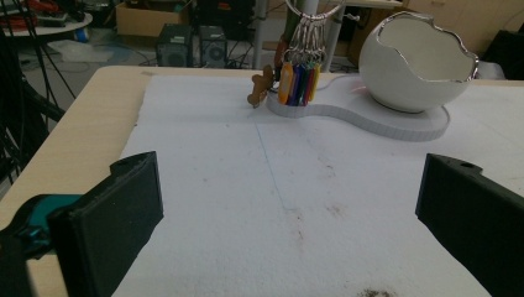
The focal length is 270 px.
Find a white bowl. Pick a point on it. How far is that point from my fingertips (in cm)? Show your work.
Where the fingertips would meet: pixel (285, 166), depth ≈ 11.4 cm
White bowl: pixel (417, 77), depth ≈ 30.0 cm
Forward = object depth − fingertip depth = 30.0 − 11.4 = 18.6 cm
Right of the fingertips ≈ 16.5 cm
Down from the fingertips ≈ -8.8 cm
Total distance = √(forward² + right² + down²) = √(18.6² + 16.5² + (-8.8)²) = 26.4 cm
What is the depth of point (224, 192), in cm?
22.6
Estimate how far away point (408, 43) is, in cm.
37.0
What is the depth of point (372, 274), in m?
0.182
